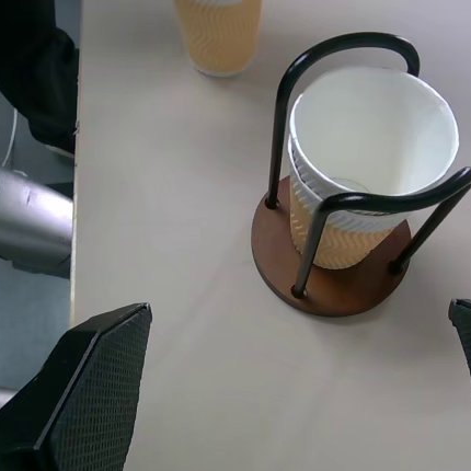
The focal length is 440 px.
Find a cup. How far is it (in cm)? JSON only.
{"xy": [219, 27], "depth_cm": 30.0}
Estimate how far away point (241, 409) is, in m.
0.258
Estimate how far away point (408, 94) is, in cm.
20.7
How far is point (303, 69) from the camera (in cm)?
19.2
